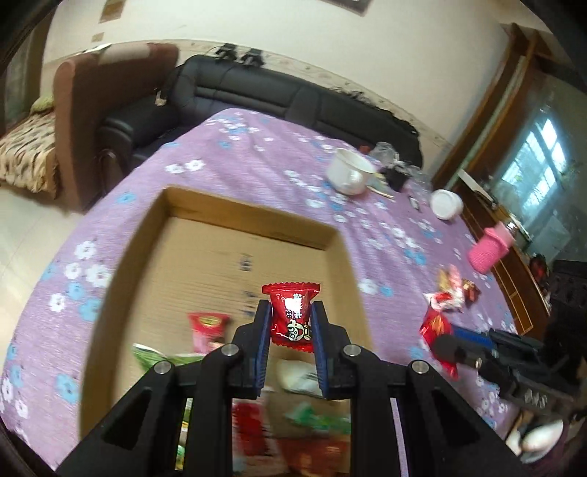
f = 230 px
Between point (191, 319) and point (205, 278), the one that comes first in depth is point (191, 319).
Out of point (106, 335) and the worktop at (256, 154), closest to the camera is point (106, 335).
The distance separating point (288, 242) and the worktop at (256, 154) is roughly 0.209 m.
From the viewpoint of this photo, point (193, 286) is 0.181 m away.
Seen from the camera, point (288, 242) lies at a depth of 0.263 m.
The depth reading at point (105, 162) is 0.830 m.
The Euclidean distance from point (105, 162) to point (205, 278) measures 1.210 m.
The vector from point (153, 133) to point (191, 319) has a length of 1.172 m.
